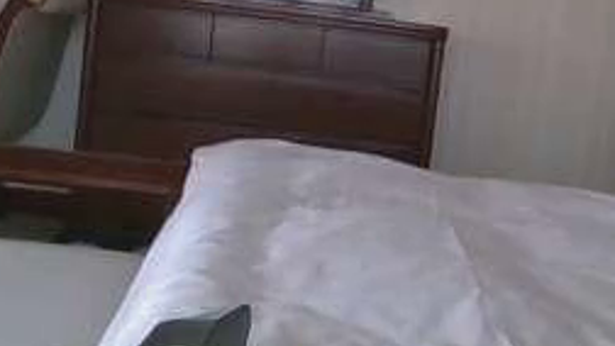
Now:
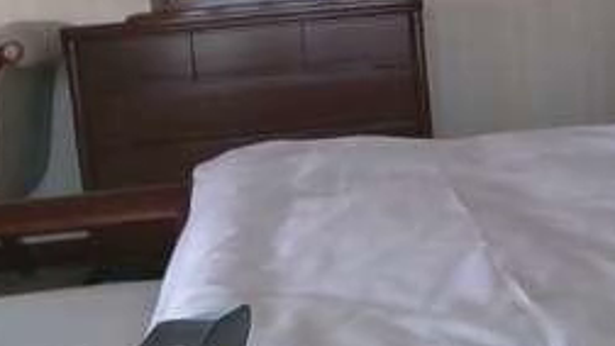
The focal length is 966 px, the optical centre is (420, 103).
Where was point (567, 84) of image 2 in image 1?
[571, 143]
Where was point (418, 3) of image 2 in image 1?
[443, 34]
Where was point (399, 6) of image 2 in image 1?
[423, 32]
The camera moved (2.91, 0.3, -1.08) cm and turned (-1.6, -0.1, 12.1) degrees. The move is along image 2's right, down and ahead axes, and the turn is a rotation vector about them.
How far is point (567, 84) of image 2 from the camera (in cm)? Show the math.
Same point in image 1: (571, 143)
Lens distortion: small
With the camera's turn undone = (571, 143) rotated by (1.6, 0.1, -12.1) degrees = (575, 84)
Parallax in x = 575 - 567 = 8 px, too small to triangulate
Depth by eye ~ 379.0 cm
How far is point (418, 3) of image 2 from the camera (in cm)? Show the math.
Same point in image 1: (443, 34)
Lens distortion: small
With the camera's turn undone = (443, 34) rotated by (1.6, 0.1, -12.1) degrees = (427, 4)
Parallax in x = 427 - 418 = 9 px, too small to triangulate
Depth by eye ~ 320.4 cm
